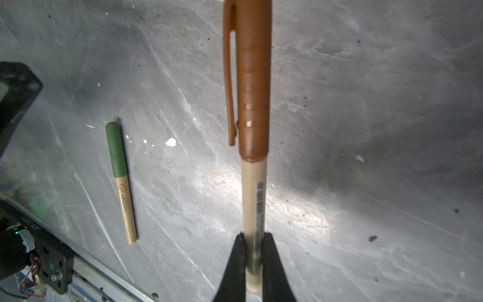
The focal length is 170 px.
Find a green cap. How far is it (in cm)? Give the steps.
Location: (113, 130)
Opposite edges: (111, 122), (121, 176)
Size in pixels = √((121 - 111)² + (176 - 122)²) = 55 px
Real size ≈ 5.8 cm
Depth = focal length · real size / size in pixels = 170 · 5.8 / 55 = 17.9 cm
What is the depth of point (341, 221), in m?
0.138
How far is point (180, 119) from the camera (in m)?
0.173
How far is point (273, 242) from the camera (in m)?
0.083
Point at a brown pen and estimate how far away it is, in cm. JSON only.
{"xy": [247, 15], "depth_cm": 5.4}
